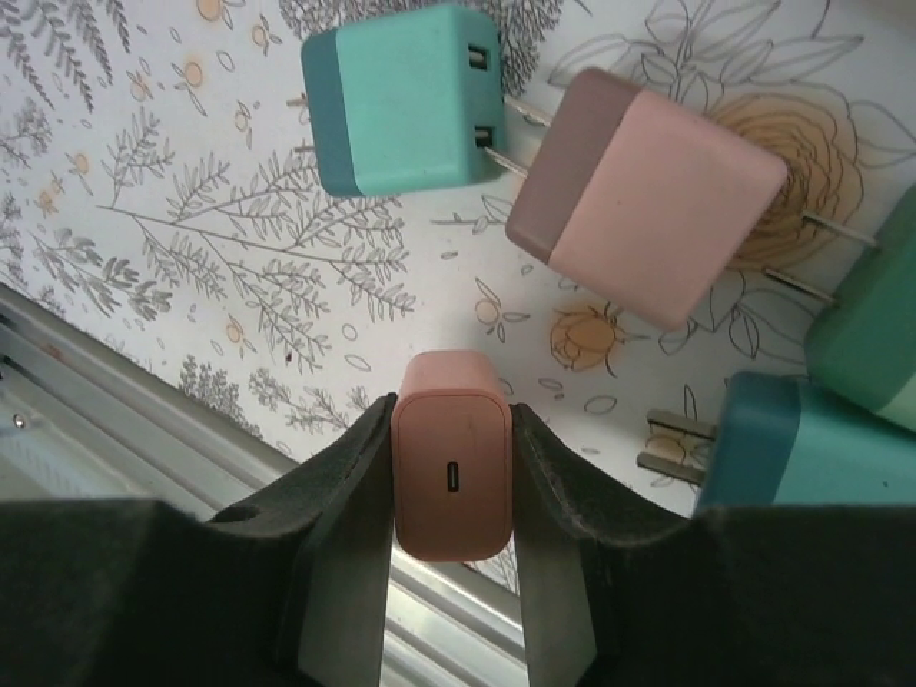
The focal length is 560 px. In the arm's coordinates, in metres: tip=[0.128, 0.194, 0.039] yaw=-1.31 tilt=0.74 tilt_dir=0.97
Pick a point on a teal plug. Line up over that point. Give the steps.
Teal plug: at (408, 100)
Spot straight below the gripper: (503, 377)
Gap right in the picture: about -0.014 m
Gap up in the picture: about 0.077 m
Picture right, in the arm's axes = (cos(yaw), sin(yaw)) = (cos(-1.31), sin(-1.31)) = (0.258, -0.966)
Picture up, in the arm's axes = (-sin(yaw), cos(yaw)) = (0.966, 0.258)
Move = gap right * picture right + gap up * picture up = -0.014 * (0.258, -0.966) + 0.077 * (0.966, 0.258) = (0.071, 0.033) m
Goal = tip + move = (0.128, 0.194) + (0.071, 0.033) = (0.199, 0.227) m
Length of the move = sqrt(0.071^2 + 0.033^2) = 0.078 m
Lined up to begin with (within 0.02 m)? 0.078 >= 0.02, so no
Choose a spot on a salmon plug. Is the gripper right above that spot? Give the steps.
Salmon plug: at (454, 488)
Spot straight below the gripper: (503, 377)
Gap right in the picture: about 0.013 m (measured parallel to the ground, though from here the point appears left of the landing spot)
Gap up in the picture: about -0.007 m
Picture right, in the arm's axes = (cos(yaw), sin(yaw)) = (cos(-1.31), sin(-1.31)) = (0.258, -0.966)
Picture up, in the arm's axes = (-sin(yaw), cos(yaw)) = (0.966, 0.258)
Move = gap right * picture right + gap up * picture up = 0.013 * (0.258, -0.966) + (-0.007) * (0.966, 0.258) = (-0.003, -0.014) m
Goal = tip + move = (0.128, 0.194) + (-0.003, -0.014) = (0.125, 0.180) m
Length of the move = sqrt((-0.003)^2 + (-0.014)^2) = 0.014 m
Lined up (within 0.02 m)? 0.014 < 0.02, so yes
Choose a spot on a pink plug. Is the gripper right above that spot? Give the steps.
Pink plug: at (644, 208)
Spot straight below the gripper: (503, 377)
Gap right in the picture: about 0.043 m
Gap up in the picture: about 0.055 m
Picture right, in the arm's axes = (cos(yaw), sin(yaw)) = (cos(-1.31), sin(-1.31)) = (0.258, -0.966)
Picture up, in the arm's axes = (-sin(yaw), cos(yaw)) = (0.966, 0.258)
Move = gap right * picture right + gap up * picture up = 0.043 * (0.258, -0.966) + 0.055 * (0.966, 0.258) = (0.064, -0.027) m
Goal = tip + move = (0.128, 0.194) + (0.064, -0.027) = (0.192, 0.167) m
Length of the move = sqrt(0.064^2 + (-0.027)^2) = 0.069 m
Lined up (within 0.02 m)? 0.069 >= 0.02, so no
